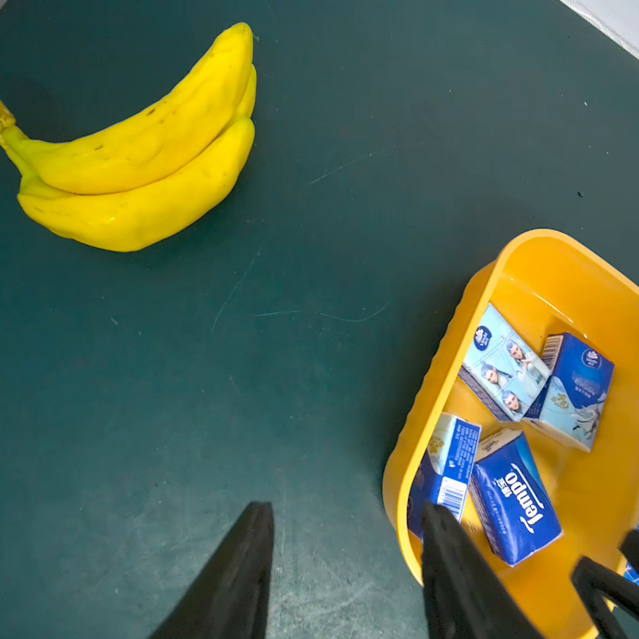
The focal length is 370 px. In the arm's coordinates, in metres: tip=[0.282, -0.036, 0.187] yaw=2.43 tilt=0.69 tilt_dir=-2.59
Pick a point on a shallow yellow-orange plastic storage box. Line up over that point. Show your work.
Shallow yellow-orange plastic storage box: at (556, 291)
Going straight down, the gripper lands at: (291, 442)
Error right in the image ≈ 0.222 m
Error up in the image ≈ 0.111 m
Image right, in the arm's axes = (cos(yaw), sin(yaw)) = (cos(2.43), sin(2.43)) = (-0.757, 0.653)
Image up, in the arm's axes = (-sin(yaw), cos(yaw)) = (-0.653, -0.757)
Move = error right × image right + error up × image up = 0.222 × (-0.757, 0.653) + 0.111 × (-0.653, -0.757) = (-0.241, 0.061) m
Target = tip + move = (0.282, -0.036) + (-0.241, 0.061) = (0.041, 0.025) m
Distance to move = √((-0.241)² + 0.061²) = 0.249 m
Lined up to begin with (within 0.02 m)? 0.249 ≥ 0.02, so no
